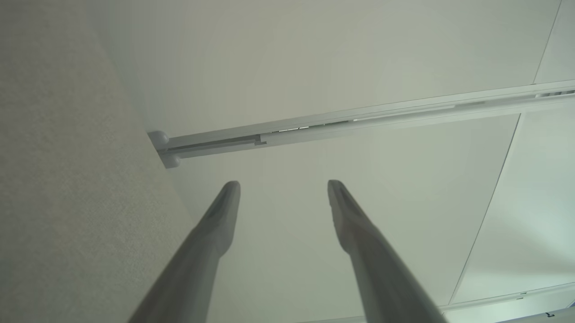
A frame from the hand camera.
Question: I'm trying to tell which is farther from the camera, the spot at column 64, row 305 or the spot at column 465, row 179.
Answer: The spot at column 465, row 179

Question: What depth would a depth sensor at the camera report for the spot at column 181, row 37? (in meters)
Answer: 0.463 m

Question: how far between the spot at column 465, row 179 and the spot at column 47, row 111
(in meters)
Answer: 0.983 m

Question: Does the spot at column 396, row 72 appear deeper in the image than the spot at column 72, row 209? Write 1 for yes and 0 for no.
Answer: 1

